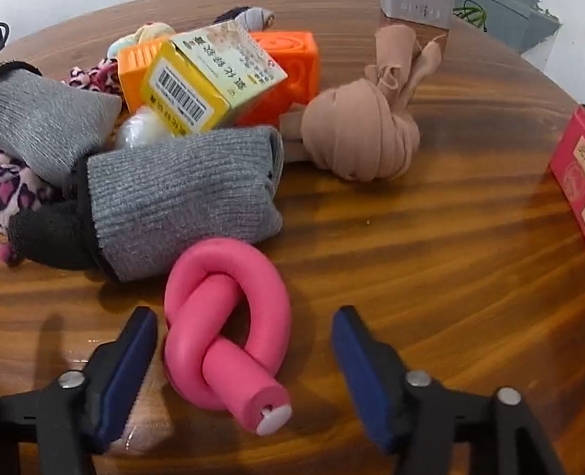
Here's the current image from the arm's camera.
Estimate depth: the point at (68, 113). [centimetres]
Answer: 12.2 centimetres
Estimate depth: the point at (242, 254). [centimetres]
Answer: 11.8 centimetres
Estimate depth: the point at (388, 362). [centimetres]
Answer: 8.5 centimetres
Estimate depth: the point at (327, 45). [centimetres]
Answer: 31.7 centimetres
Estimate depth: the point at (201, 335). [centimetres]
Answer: 10.1 centimetres
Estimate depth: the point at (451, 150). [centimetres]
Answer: 20.7 centimetres
